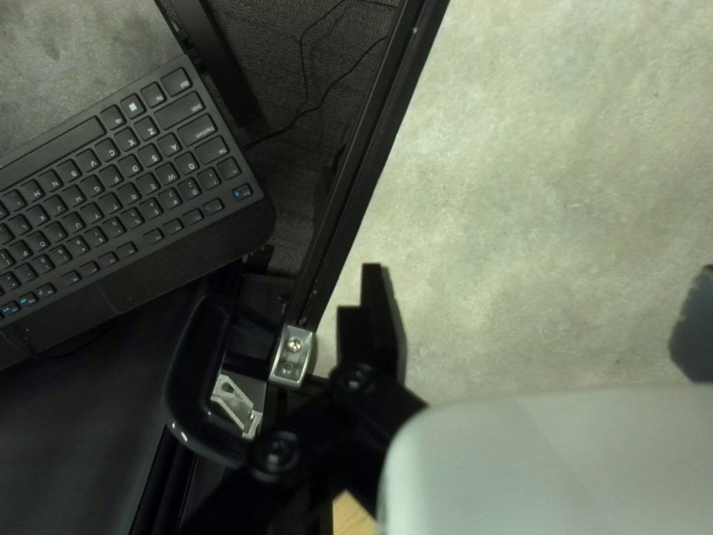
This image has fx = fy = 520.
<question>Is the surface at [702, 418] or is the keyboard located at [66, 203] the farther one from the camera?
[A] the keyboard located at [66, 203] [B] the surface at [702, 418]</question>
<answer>A</answer>
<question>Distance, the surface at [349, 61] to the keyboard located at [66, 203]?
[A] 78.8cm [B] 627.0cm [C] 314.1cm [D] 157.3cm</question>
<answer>A</answer>
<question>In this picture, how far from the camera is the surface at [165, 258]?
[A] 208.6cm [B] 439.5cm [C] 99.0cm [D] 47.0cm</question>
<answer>D</answer>
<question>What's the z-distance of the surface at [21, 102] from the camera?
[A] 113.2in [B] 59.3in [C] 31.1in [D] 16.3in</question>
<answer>D</answer>
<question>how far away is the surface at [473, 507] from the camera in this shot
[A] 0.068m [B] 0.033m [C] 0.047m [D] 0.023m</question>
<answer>A</answer>
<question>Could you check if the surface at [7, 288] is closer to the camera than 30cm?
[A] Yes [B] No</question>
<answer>B</answer>
